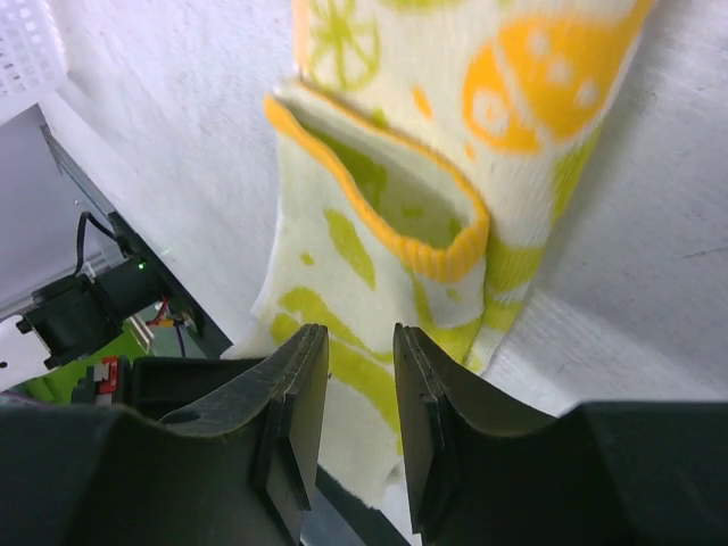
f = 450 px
Input: Report the depth value at the spot at pixel (24, 241). (Unit: inches)
Output: 29.3 in
Input: Okay, the spot at pixel (199, 189) versus the spot at pixel (635, 216): which one's closer to the camera?
Output: the spot at pixel (635, 216)
Input: Tell me how far into the scene the spot at pixel (439, 217) sits, measured from the camera. (Unit: inches)
Output: 5.9 in
